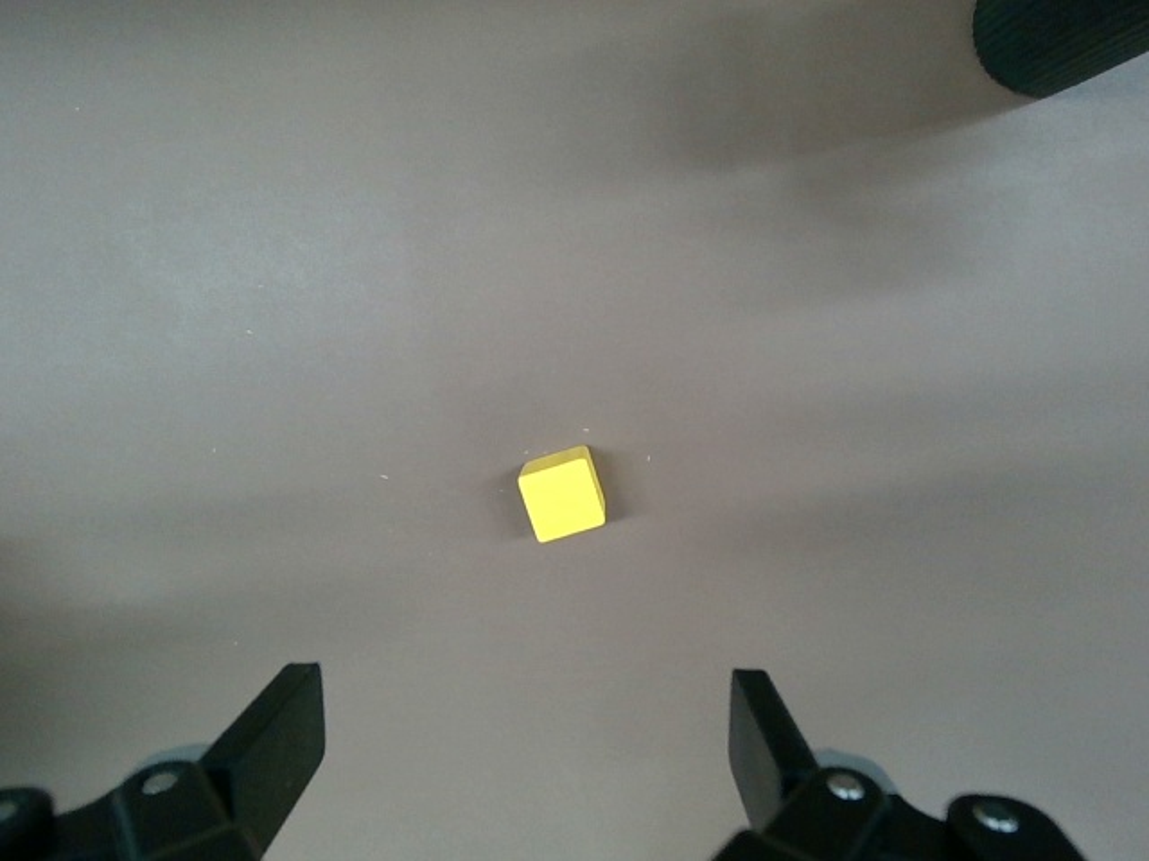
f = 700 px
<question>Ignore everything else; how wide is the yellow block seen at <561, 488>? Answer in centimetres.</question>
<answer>Approximately 5.2 centimetres.</answer>
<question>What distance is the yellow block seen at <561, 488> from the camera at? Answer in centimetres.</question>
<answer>It's 47.3 centimetres away.</answer>
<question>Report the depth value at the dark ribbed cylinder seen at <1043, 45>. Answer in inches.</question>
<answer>Somewhere near 15.8 inches.</answer>
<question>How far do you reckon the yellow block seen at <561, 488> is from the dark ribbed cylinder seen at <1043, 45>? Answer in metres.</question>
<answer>0.395 metres</answer>
